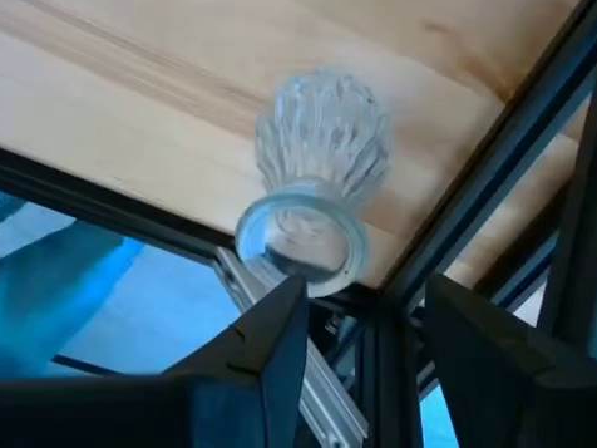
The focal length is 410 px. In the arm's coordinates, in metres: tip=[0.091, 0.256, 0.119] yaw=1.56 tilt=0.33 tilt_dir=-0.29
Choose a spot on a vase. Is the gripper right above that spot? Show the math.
Vase: pixel (322, 142)
Where the gripper would land: (377, 110)
Gap right in the image ≈ -0.024 m
Gap up in the image ≈ -0.008 m
Image right, in the arm's axes = (cos(yaw), sin(yaw)) = (cos(1.56), sin(1.56)) = (0.011, 1.000)
Image up, in the arm's axes = (-sin(yaw), cos(yaw)) = (-1.000, 0.011)
Move = gap right × image right + gap up × image up = -0.024 × (0.011, 1.000) + (-0.008) × (-1.000, 0.011) = (0.008, -0.024) m
Goal = tip + move = (0.091, 0.256) + (0.008, -0.024) = (0.099, 0.232) m
Distance to move = √(0.008² + (-0.024)²) = 0.025 m
Lined up (within 0.02 m)? 0.025 ≥ 0.02, so no
